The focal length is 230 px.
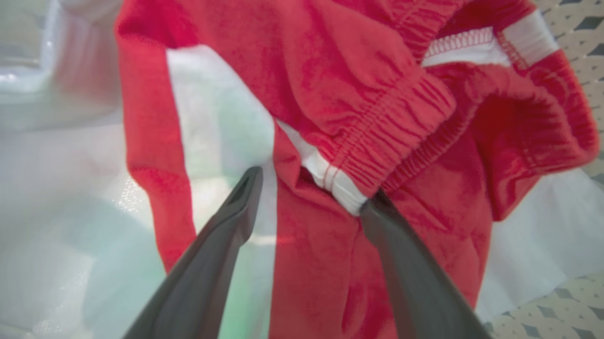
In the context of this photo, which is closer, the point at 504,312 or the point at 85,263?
the point at 85,263

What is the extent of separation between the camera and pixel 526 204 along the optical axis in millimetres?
118

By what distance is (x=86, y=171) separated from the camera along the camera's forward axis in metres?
0.087

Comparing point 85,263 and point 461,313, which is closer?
point 461,313

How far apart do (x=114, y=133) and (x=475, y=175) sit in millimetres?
157

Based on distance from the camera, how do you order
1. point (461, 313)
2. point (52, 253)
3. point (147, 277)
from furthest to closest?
point (147, 277), point (52, 253), point (461, 313)

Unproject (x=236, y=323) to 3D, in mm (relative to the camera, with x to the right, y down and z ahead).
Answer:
(-31, 75, 103)

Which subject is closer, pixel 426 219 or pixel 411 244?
pixel 411 244

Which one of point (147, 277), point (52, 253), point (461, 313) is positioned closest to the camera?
point (461, 313)

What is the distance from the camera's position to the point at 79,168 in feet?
0.280

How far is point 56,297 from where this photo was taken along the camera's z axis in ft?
0.296

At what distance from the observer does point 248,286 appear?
103 millimetres

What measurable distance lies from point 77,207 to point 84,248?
0.020 m

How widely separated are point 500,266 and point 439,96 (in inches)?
4.46

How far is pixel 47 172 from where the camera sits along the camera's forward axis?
7.7cm

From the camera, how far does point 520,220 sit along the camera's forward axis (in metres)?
0.119

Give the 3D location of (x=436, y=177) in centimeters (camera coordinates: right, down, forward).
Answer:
(6.0, 0.8, 10.4)

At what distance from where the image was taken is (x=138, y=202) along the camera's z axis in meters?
0.104

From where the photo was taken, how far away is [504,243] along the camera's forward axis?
12.1 cm

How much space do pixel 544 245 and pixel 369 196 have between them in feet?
0.370

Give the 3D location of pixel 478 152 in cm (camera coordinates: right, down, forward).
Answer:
(8.0, -0.4, 10.4)

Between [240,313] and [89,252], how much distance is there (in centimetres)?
7.2
